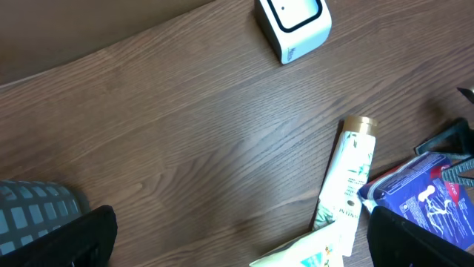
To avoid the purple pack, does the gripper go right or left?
left
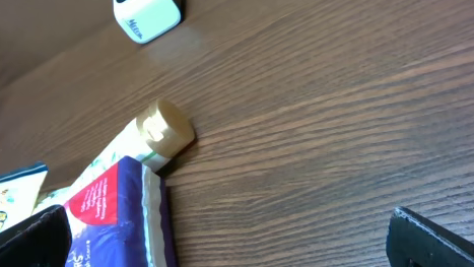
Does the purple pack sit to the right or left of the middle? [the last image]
left
